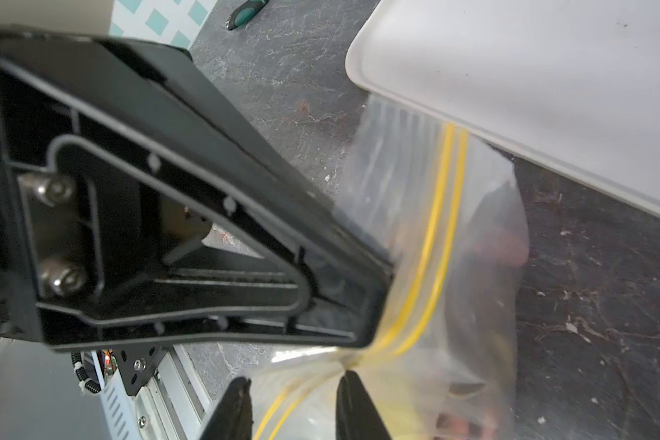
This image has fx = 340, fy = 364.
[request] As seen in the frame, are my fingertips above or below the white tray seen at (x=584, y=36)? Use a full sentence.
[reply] In the frame, the fingertips are below the white tray seen at (x=584, y=36).
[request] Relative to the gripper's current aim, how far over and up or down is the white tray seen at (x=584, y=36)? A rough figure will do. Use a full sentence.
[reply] Centering the claw on the white tray seen at (x=584, y=36) means moving it 19 centimeters to the right and 8 centimeters up.
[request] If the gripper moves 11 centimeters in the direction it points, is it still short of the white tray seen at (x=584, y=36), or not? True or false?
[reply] true
